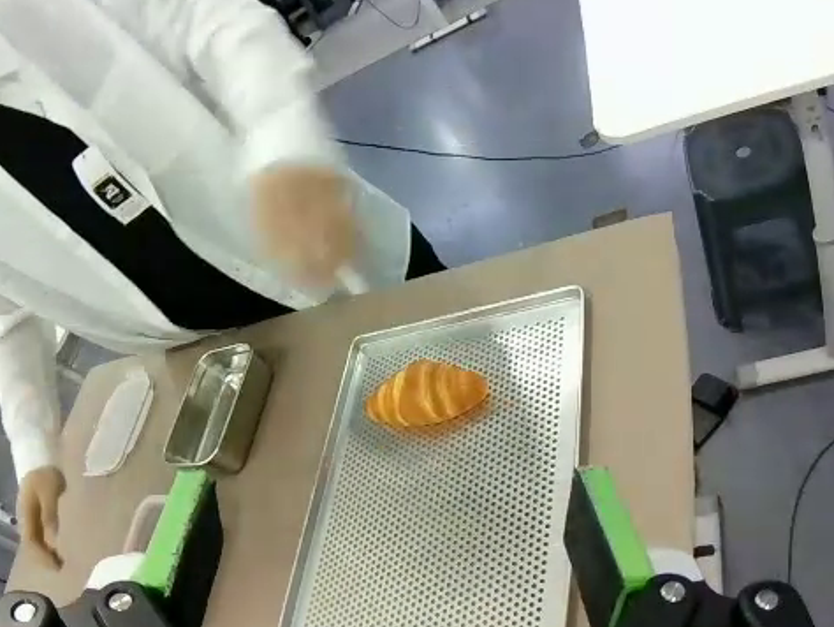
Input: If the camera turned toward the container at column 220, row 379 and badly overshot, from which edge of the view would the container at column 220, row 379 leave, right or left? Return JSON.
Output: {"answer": "right"}
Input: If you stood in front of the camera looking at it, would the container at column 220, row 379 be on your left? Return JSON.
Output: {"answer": "no"}
